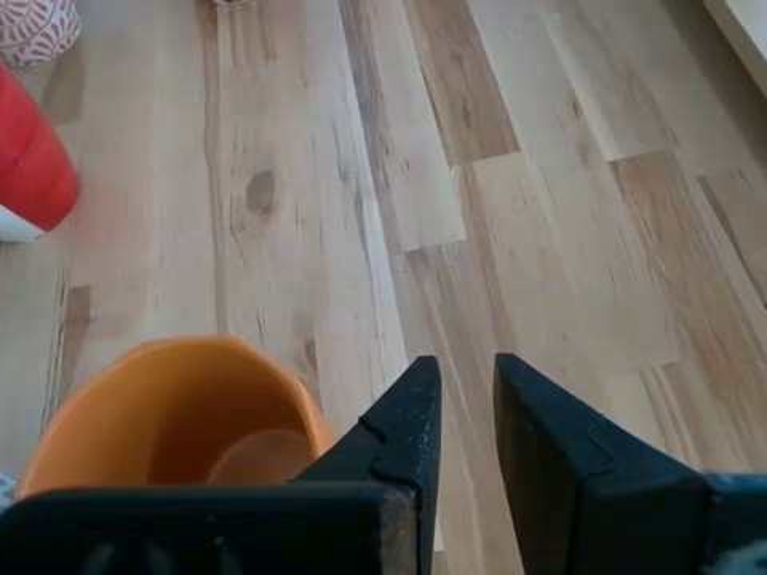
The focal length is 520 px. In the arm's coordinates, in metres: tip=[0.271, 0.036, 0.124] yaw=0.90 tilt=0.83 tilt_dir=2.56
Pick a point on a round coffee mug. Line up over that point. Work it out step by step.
Round coffee mug: pixel (194, 416)
Spot straight below the gripper: (473, 468)
Error right in the picture ≈ -0.107 m
Error up in the picture ≈ 0.014 m
Picture right, in the arm's axes = (cos(yaw), sin(yaw)) = (cos(0.90), sin(0.90)) = (0.622, 0.783)
Picture up, in the arm's axes = (-sin(yaw), cos(yaw)) = (-0.783, 0.622)
Move = error right * picture right + error up * picture up = -0.107 * (0.622, 0.783) + 0.014 * (-0.783, 0.622) = (-0.078, -0.075) m
New position = tip + move = (0.271, 0.036) + (-0.078, -0.075) = (0.193, -0.039) m
Length of the move = sqrt((-0.078)^2 + (-0.075)^2) = 0.108 m
Lined up to begin with (within 0.02 m)? 0.108 >= 0.02, so no
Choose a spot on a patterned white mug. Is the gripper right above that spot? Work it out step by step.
Patterned white mug: pixel (27, 29)
Spot straight below the gripper: (473, 468)
Error right in the picture ≈ -0.282 m
Error up in the picture ≈ 0.274 m
Picture right, in the arm's axes = (cos(yaw), sin(yaw)) = (cos(0.90), sin(0.90)) = (0.622, 0.783)
Picture up, in the arm's axes = (-sin(yaw), cos(yaw)) = (-0.783, 0.622)
Move = error right * picture right + error up * picture up = -0.282 * (0.622, 0.783) + 0.274 * (-0.783, 0.622) = (-0.390, -0.050) m
New position = tip + move = (0.271, 0.036) + (-0.390, -0.050) = (-0.119, -0.014) m
Length of the move = sqrt((-0.390)^2 + (-0.050)^2) = 0.393 m
Lined up (within 0.02 m)? 0.393 >= 0.02, so no
